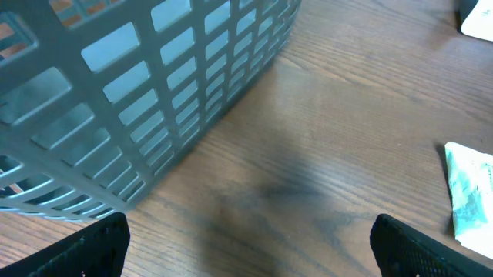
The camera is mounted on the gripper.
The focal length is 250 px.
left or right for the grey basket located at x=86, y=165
Left.

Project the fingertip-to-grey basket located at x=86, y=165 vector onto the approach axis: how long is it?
Approximately 4.7 cm.

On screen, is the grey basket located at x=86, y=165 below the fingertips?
No.

